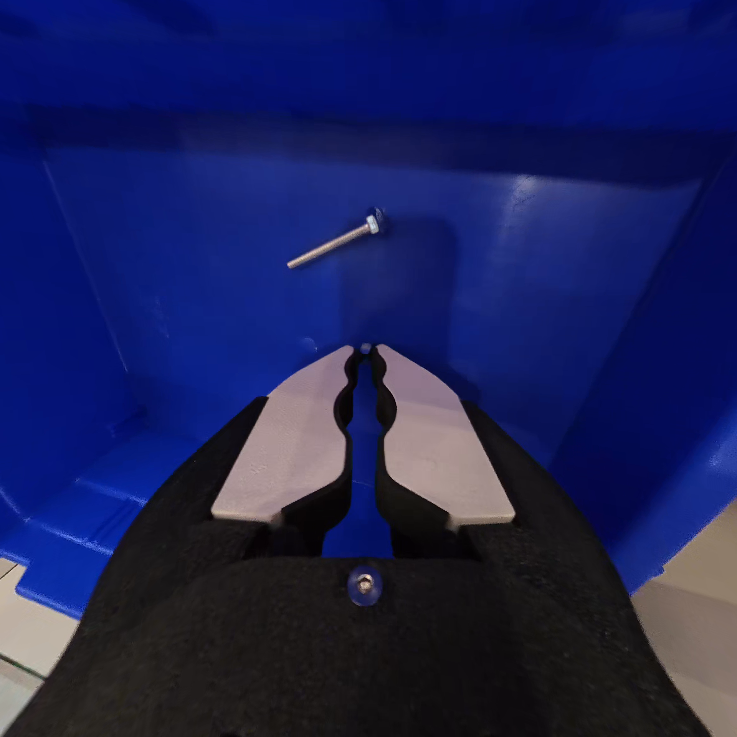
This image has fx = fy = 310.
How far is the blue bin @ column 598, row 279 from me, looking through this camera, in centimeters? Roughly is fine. 11 centimeters
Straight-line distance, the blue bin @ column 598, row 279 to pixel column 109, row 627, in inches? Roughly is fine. 6 inches
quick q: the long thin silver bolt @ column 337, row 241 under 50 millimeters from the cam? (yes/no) no
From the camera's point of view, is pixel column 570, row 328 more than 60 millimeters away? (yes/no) yes
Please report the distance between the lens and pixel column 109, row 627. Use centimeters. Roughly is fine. 5 centimeters
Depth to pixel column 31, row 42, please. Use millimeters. 76 millimeters
